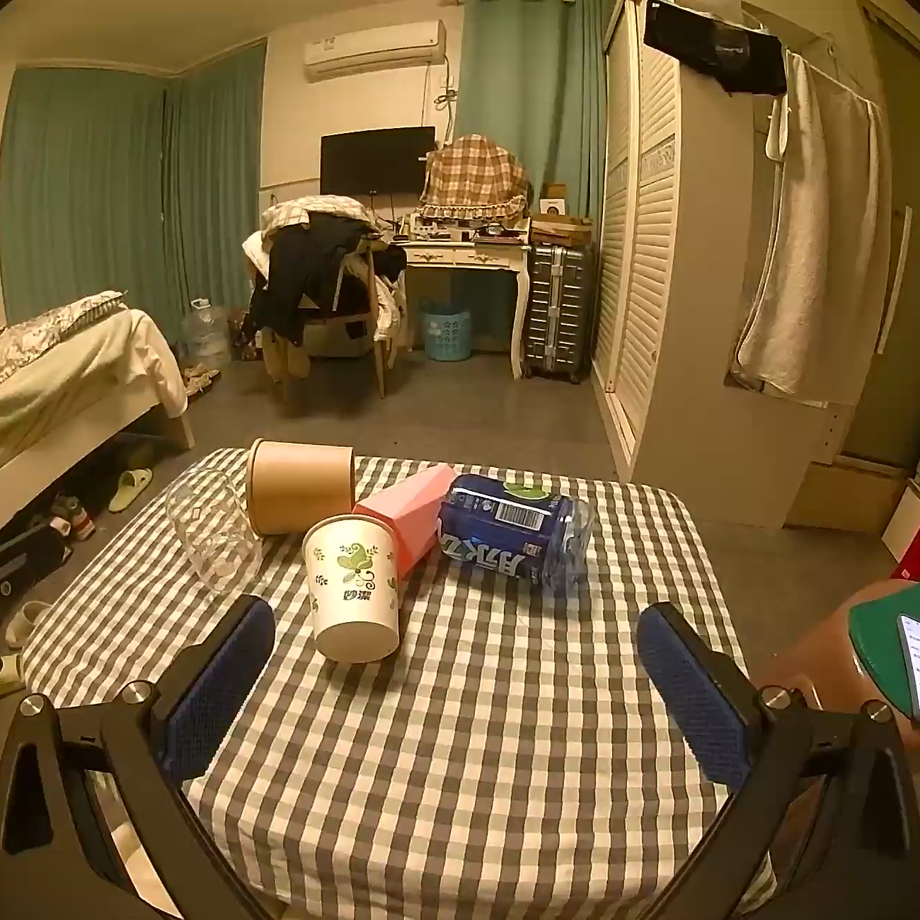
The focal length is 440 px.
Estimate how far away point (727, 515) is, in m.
1.179
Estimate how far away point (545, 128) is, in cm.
184.1
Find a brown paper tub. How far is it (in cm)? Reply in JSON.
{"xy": [294, 483], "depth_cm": 33.3}
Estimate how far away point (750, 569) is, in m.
1.029
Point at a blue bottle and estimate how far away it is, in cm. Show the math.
Pixel: (522, 531)
Endpoints: (441, 507), (585, 550)
Span in the image = √((585 − 441)² + (550 − 507)²) = 150 px
Physical span ≈ 11.0 cm
Depth = focal length × physical span ÷ span in the image = 440 × 11.0 ÷ 150 = 32.3 cm
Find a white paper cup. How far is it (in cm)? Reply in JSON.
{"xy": [349, 550], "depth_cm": 26.7}
